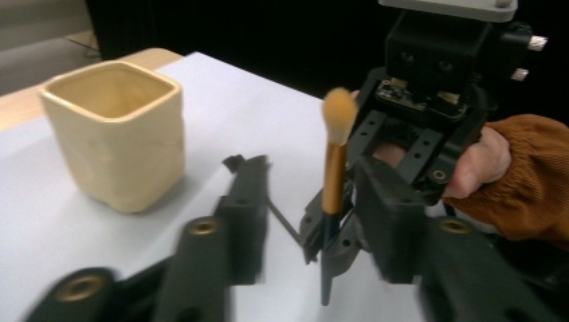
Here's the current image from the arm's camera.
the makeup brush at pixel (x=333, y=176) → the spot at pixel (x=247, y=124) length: 34.1 centimeters
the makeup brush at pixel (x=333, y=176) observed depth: 9.7 centimeters
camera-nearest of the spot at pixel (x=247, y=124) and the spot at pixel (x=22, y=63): the spot at pixel (x=247, y=124)
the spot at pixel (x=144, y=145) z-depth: 23.2 centimeters
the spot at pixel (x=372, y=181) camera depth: 8.2 centimeters
